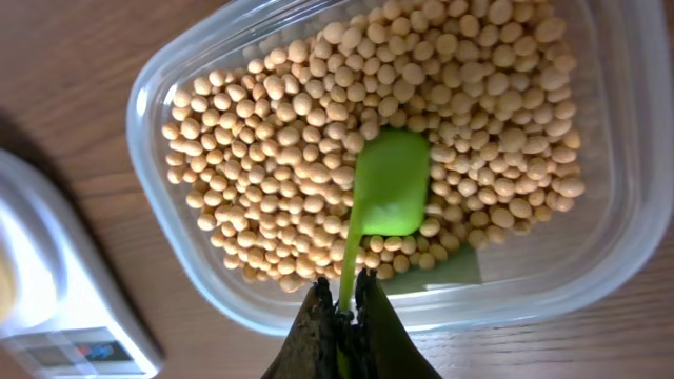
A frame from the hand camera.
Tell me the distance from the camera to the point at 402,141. Approx. 11.6cm.
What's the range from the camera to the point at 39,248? Approx. 22.8cm.
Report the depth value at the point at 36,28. Approx. 20.8cm.
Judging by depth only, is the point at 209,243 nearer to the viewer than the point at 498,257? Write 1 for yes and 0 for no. 0
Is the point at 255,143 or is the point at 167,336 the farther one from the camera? The point at 167,336.
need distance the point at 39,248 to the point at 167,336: Approx. 11.4cm.
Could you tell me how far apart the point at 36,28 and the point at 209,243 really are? Approx. 19.1cm.
